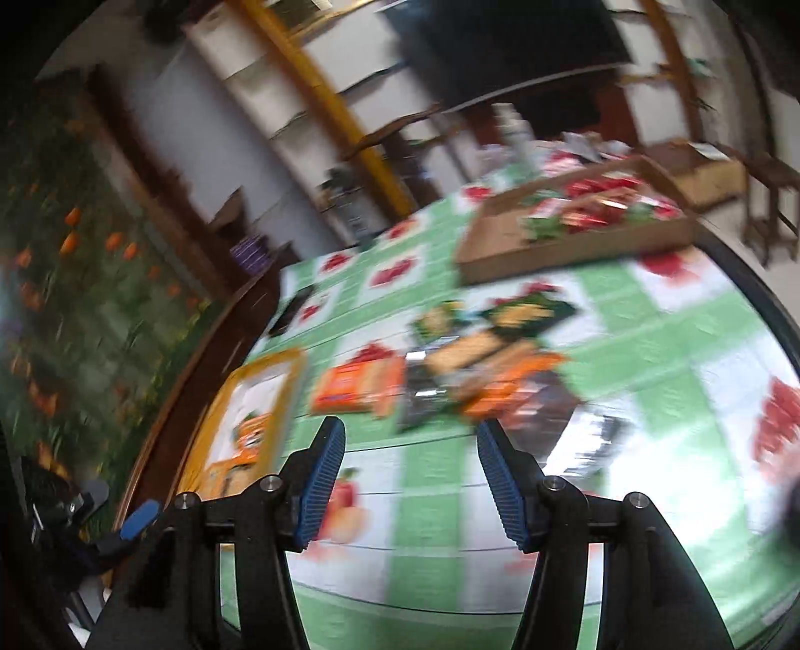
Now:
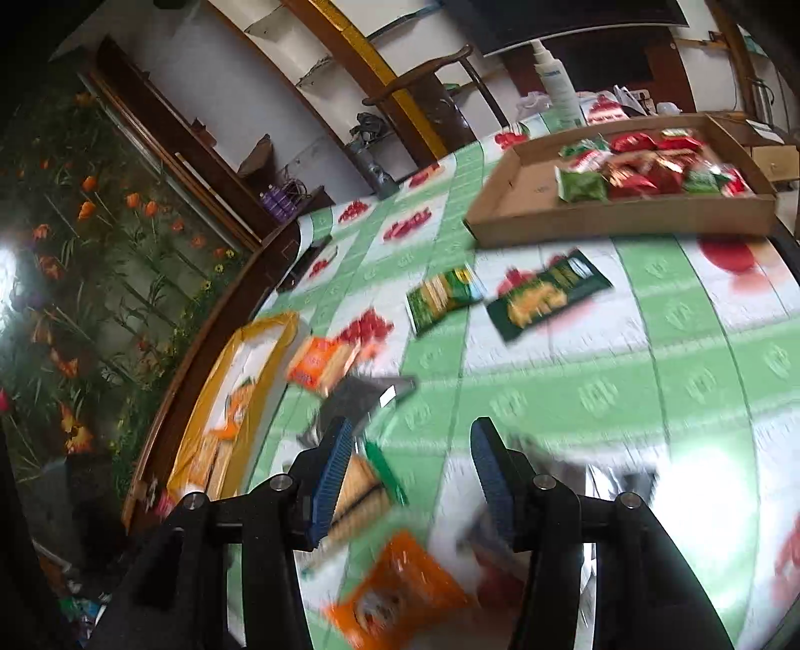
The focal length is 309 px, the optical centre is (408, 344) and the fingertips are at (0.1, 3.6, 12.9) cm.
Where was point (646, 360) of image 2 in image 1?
[607, 343]
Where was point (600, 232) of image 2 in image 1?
[562, 261]
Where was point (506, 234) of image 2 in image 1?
[487, 271]
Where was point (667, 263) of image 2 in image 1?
[615, 277]
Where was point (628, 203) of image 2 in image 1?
[581, 237]
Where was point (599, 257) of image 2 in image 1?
[563, 280]
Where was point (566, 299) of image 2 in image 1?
[540, 313]
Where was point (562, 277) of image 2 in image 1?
[535, 298]
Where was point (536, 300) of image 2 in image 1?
[518, 316]
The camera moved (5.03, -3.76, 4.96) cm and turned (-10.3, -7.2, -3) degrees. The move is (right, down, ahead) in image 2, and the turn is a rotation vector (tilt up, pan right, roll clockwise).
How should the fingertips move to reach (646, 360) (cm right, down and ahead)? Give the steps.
Same point in image 1: (607, 343)
Lens distortion: large, but it mostly cancels out here
Without the rotation = (607, 343) rotated by (10.3, 7.2, 3) degrees = (672, 297)
Shift in y = 297 - 360 = -63 px
Pixels from centre = 297 - 344 = -47 px
Depth = (focal length * move down - pixels from centre * move ahead) / shift = (309 * (-3.76) - (-47) * 4.96) / (-63) = (-1161.84 - (-233.12)) / (-63) = -928.72 / (-63) = 14.7 cm
Right of the camera ≈ 14.6 cm
Down from the camera ≈ 1.0 cm
From the fingertips = (right, down, depth) - fingertips = (14.6, 1.0, 14.7) - (0.1, 3.6, 12.9) = (14.5, -2.6, 1.8) cm
If I closed now, would that point be between the fingertips? no
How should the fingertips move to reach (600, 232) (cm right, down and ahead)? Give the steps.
Same point in image 1: (562, 261)
Lens distortion: too large to triangulate
Depth by eye ≈ 20.9 cm
Right of the camera ≈ 16.1 cm
Down from the camera ≈ -9.3 cm
From the fingertips = (right, down, depth) - fingertips = (16.1, -9.3, 20.9) - (0.1, 3.6, 12.9) = (16.0, -12.9, 8.0) cm
If I closed now, would that point be between the fingertips? no
